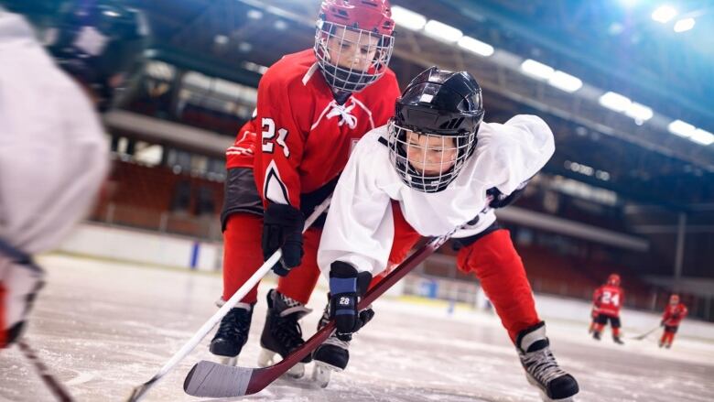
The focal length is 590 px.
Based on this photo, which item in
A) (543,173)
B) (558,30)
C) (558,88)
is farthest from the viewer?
(543,173)

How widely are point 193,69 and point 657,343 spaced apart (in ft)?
28.8

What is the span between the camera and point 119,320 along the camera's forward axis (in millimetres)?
2496

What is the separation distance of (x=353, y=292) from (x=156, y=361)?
2.06 feet

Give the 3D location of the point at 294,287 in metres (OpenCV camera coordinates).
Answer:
(-0.19, 0.27, 1.84)

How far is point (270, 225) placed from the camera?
5.07 feet

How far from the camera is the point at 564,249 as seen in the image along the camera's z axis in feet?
55.4

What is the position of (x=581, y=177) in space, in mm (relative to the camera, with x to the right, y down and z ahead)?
(5847, -619, 15367)

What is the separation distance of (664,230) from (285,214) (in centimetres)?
1872

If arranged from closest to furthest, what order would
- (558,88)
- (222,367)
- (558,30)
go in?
(222,367)
(558,30)
(558,88)

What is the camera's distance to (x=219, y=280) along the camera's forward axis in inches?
321

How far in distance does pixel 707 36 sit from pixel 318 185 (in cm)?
861

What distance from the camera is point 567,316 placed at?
10117 millimetres

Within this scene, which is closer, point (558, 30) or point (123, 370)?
point (123, 370)

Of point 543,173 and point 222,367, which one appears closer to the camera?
point 222,367

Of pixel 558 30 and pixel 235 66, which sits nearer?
pixel 558 30

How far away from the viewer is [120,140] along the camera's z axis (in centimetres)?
1186

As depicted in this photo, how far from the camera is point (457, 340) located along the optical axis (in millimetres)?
3998

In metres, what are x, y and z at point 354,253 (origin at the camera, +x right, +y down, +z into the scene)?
(-0.01, 0.13, 1.50)

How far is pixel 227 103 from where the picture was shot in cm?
1372

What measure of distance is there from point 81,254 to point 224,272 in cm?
836

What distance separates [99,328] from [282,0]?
6.56 meters

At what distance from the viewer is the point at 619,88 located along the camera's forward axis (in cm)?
966
